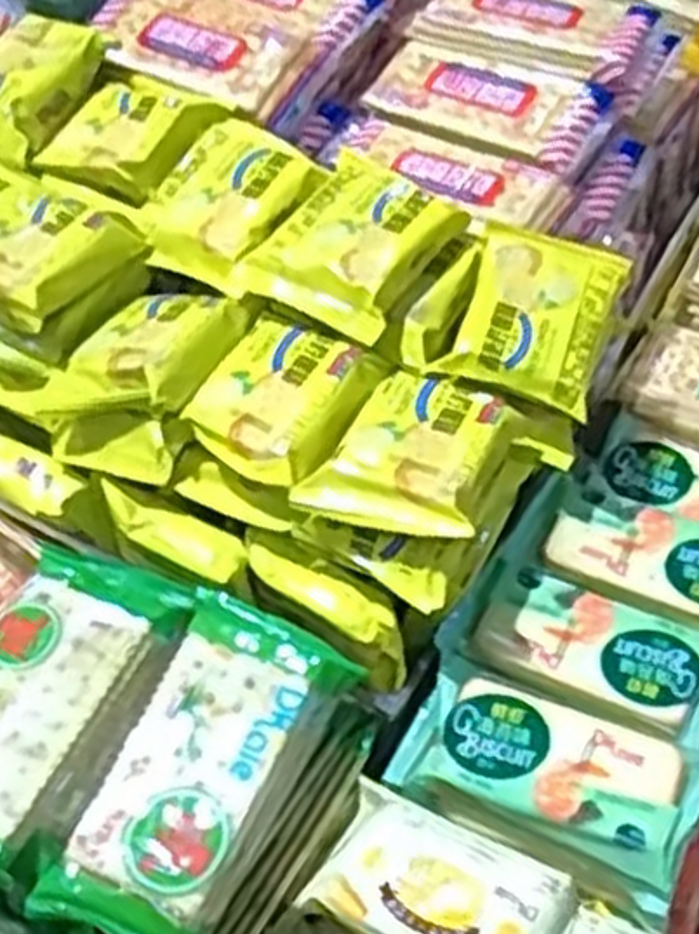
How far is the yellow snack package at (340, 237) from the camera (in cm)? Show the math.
Edge pixels: (403, 176), (297, 313)
Real size ≈ 7.0 cm
Size in the image = √((403 - 297)² + (313 - 176)²) = 173 px
Focal length ≈ 1230 px
Distance = focal length · real size / size in the image = 1230 · 7.0 / 173 = 49.8 cm
